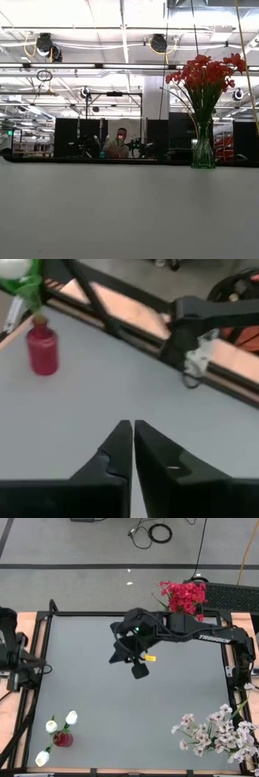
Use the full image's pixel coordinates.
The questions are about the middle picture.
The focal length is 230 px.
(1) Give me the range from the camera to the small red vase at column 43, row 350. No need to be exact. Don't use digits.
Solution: Four hundred nineteen millimetres.
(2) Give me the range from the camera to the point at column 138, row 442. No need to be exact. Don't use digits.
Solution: Ninety millimetres.
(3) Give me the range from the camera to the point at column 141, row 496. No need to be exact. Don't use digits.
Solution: Three hundred ninety-six millimetres.
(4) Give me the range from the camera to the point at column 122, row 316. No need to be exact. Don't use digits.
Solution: Six hundred thirty-two millimetres.
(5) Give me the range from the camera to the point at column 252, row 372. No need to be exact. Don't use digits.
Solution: Six hundred twenty-four millimetres.
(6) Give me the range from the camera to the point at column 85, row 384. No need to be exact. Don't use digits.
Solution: Four hundred eighty-seven millimetres.
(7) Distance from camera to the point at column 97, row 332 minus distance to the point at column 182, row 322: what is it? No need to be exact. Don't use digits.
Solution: One hundred nine millimetres.
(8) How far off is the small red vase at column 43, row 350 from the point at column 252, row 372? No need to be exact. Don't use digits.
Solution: Five hundred eighteen millimetres.
